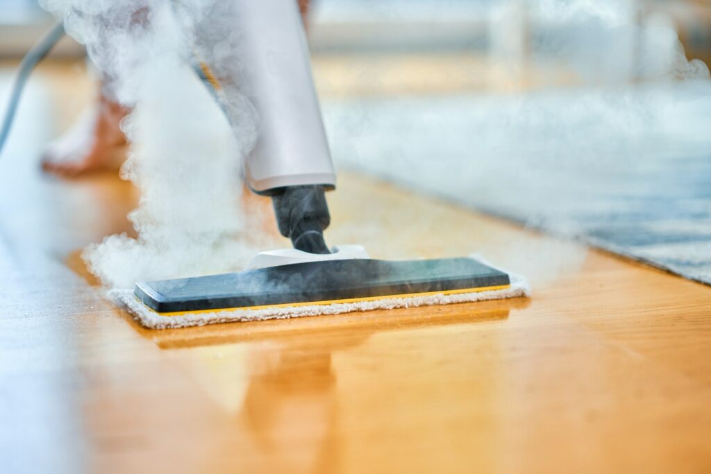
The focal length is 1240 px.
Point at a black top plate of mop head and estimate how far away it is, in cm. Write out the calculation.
Pixel: (321, 284)
Endpoints: (137, 295), (503, 272)
Apparent span = √((503 - 137)² + (295 - 272)²) = 367 px
Actual span ≈ 27.0 cm
Distance = focal length · actual span / apparent span = 1240 · 27.0 / 367 = 91.2 cm
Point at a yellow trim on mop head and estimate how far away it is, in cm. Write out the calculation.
Pixel: (329, 301)
Endpoints: (139, 301), (508, 287)
Apparent span = √((508 - 139)² + (301 - 287)²) = 369 px
Actual span ≈ 27.9 cm
Distance = focal length · actual span / apparent span = 1240 · 27.9 / 369 = 93.8 cm
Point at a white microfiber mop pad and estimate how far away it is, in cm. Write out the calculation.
Pixel: (310, 309)
Endpoints: (114, 300), (529, 292)
Apparent span = √((529 - 114)² + (300 - 292)²) = 415 px
Actual span ≈ 29.8 cm
Distance = focal length · actual span / apparent span = 1240 · 29.8 / 415 = 89.0 cm
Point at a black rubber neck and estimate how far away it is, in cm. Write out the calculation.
Pixel: (303, 216)
Endpoints: (292, 186), (316, 253)
Apparent span = √((316 - 292)² + (253 - 186)²) = 71 px
Actual span ≈ 5.4 cm
Distance = focal length · actual span / apparent span = 1240 · 5.4 / 71 = 94.3 cm
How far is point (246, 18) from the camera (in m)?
0.955
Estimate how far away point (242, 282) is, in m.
0.912
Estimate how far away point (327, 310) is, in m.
0.896
